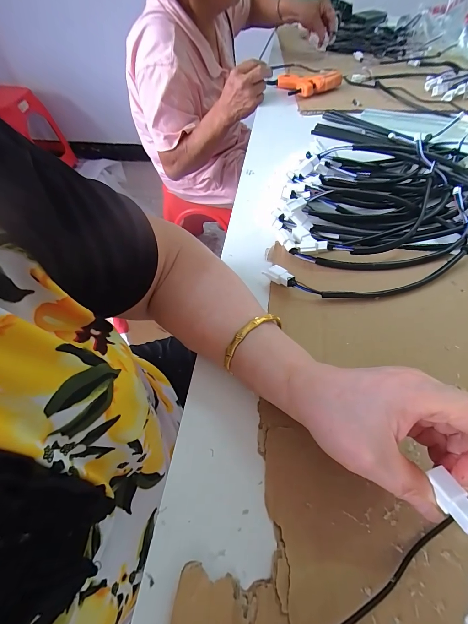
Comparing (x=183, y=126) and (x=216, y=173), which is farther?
(x=216, y=173)

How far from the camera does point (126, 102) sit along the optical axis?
3.627 feet

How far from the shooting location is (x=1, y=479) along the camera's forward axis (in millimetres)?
145

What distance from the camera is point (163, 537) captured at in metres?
0.196

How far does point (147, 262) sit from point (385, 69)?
0.951 m

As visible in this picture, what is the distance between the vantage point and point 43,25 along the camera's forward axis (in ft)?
3.237

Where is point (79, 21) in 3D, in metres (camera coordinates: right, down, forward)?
(-0.449, -0.859, 0.922)

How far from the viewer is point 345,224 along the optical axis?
0.370 metres

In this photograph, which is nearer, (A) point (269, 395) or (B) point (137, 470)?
(A) point (269, 395)

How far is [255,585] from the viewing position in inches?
6.88

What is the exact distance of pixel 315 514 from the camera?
0.188 metres

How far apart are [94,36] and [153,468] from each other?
4.101ft

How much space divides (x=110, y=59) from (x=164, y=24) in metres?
0.489

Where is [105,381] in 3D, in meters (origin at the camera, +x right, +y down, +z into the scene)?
(-0.079, 0.045, 0.187)

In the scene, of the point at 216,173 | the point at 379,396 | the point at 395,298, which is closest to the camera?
the point at 379,396

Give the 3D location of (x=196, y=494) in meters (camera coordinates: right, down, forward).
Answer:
(-0.025, 0.134, 0.209)

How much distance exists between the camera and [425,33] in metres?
0.963

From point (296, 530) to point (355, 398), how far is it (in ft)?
0.340

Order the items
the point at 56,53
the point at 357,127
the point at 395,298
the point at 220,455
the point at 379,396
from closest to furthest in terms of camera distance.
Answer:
1. the point at 379,396
2. the point at 220,455
3. the point at 395,298
4. the point at 357,127
5. the point at 56,53

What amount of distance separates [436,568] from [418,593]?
19 millimetres

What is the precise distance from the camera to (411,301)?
28.7 cm

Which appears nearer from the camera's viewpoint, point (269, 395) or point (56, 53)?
point (269, 395)

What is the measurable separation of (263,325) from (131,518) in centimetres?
19.2
